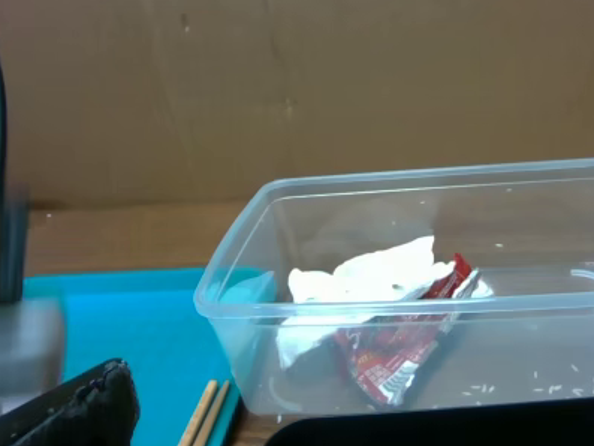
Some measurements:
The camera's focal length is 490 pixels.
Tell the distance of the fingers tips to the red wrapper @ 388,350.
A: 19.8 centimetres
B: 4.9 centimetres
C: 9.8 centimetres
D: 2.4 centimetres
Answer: A: 19.8 centimetres
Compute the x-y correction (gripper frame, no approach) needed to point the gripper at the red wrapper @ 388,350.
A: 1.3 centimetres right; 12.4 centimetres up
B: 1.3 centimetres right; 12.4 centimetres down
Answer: B: 1.3 centimetres right; 12.4 centimetres down
